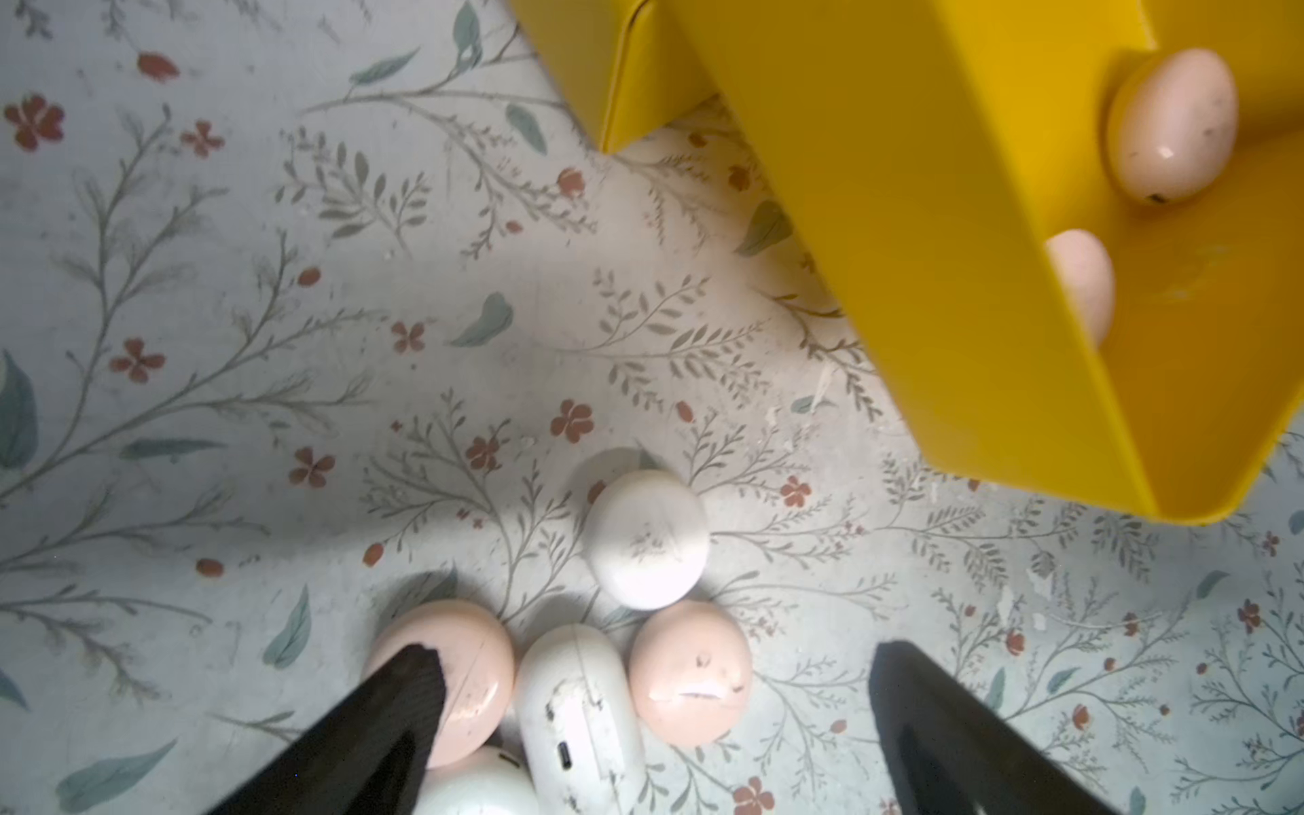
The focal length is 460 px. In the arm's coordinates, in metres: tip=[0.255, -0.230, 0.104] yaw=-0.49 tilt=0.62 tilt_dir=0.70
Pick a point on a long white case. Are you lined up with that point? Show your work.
Long white case: pixel (578, 712)
Where the gripper would land, going straight down: (599, 576)
Error right in the picture: about -0.007 m
Error up in the picture: about -0.041 m
Picture right, in the arm's axes = (cos(yaw), sin(yaw)) = (cos(-0.49), sin(-0.49)) = (0.882, -0.471)
Picture up, in the arm's axes = (-sin(yaw), cos(yaw)) = (0.471, 0.882)
Move = error right * picture right + error up * picture up = -0.007 * (0.882, -0.471) + (-0.041) * (0.471, 0.882) = (-0.025, -0.033) m
Target = tip + move = (0.255, -0.230) + (-0.025, -0.033) = (0.230, -0.263) m
Distance to move = sqrt((-0.025)^2 + (-0.033)^2) = 0.041 m
Lined up (within 0.02 m)? 0.041 >= 0.02, so no
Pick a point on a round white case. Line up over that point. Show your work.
Round white case: pixel (644, 539)
Where the gripper would land, going straight down: (599, 576)
Error right in the picture: about 0.016 m
Error up in the picture: about 0.012 m
Picture right, in the arm's axes = (cos(yaw), sin(yaw)) = (cos(-0.49), sin(-0.49)) = (0.882, -0.471)
Picture up, in the arm's axes = (-sin(yaw), cos(yaw)) = (0.471, 0.882)
Move = error right * picture right + error up * picture up = 0.016 * (0.882, -0.471) + 0.012 * (0.471, 0.882) = (0.020, 0.003) m
Target = tip + move = (0.255, -0.230) + (0.020, 0.003) = (0.275, -0.227) m
Distance to move = sqrt(0.020^2 + 0.003^2) = 0.02022 m
Lined up to begin with (within 0.02 m)? 0.02022 >= 0.02, so no
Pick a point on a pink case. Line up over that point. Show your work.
Pink case: pixel (693, 671)
Where the gripper would land, going straight down: (599, 576)
Error right in the picture: about 0.036 m
Error up in the picture: about -0.033 m
Picture right, in the arm's axes = (cos(yaw), sin(yaw)) = (cos(-0.49), sin(-0.49)) = (0.882, -0.471)
Picture up, in the arm's axes = (-sin(yaw), cos(yaw)) = (0.471, 0.882)
Move = error right * picture right + error up * picture up = 0.036 * (0.882, -0.471) + (-0.033) * (0.471, 0.882) = (0.016, -0.046) m
Target = tip + move = (0.255, -0.230) + (0.016, -0.046) = (0.271, -0.276) m
Distance to move = sqrt(0.016^2 + (-0.046)^2) = 0.049 m
Lined up to begin with (within 0.02 m)? 0.049 >= 0.02, so no
